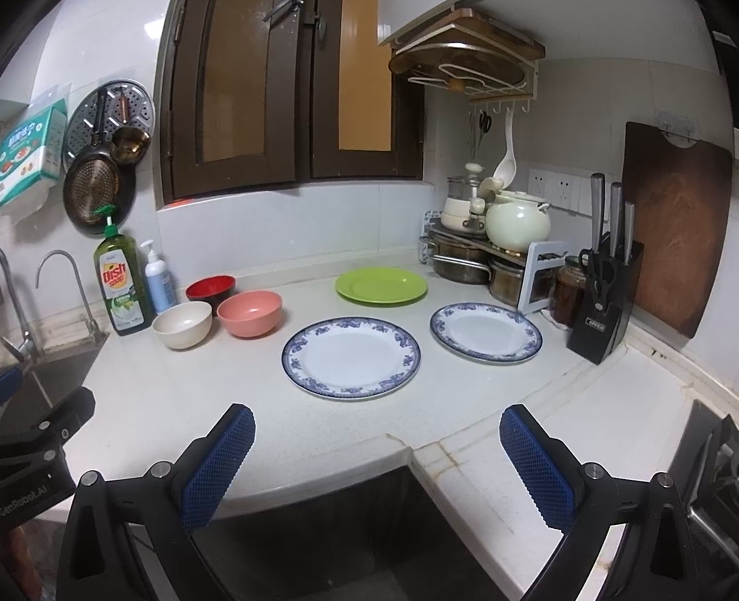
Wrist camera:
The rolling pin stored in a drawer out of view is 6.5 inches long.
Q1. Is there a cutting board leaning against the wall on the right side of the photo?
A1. Yes, there is.

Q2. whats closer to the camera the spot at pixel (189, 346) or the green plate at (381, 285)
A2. the spot at pixel (189, 346)

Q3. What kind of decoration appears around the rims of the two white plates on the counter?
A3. The rims of the two white plates are decorated with a blue floral pattern.

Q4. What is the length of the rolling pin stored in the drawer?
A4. The rolling pin stored in the drawer is 6.5 inches long.

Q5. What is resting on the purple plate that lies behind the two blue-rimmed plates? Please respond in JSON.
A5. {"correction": "The plate behind the two blue-rimmed plates is green, not purple.", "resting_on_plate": "nothing"}

